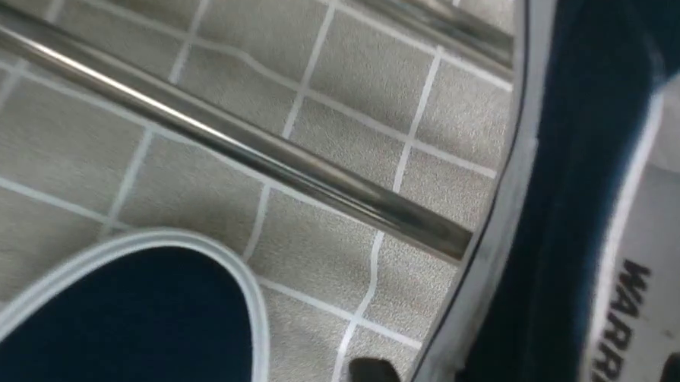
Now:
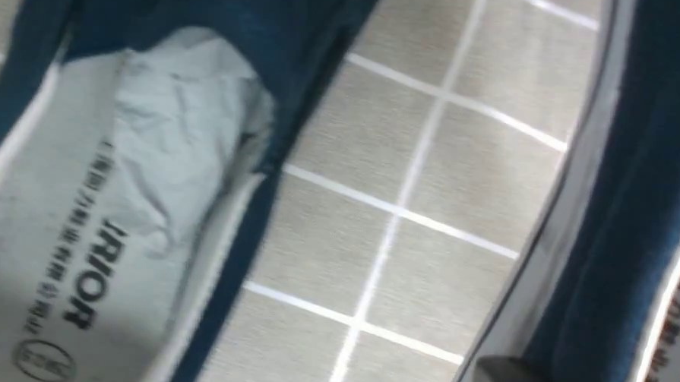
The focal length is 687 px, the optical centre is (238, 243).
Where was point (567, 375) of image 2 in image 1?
on the gripper
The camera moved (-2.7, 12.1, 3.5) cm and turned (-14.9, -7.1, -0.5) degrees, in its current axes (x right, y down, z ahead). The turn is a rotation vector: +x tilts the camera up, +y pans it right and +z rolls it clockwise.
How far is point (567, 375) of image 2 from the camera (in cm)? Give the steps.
In image 1: it moves with the camera, so can't triangulate
Depth by eye ≈ 9.1 cm
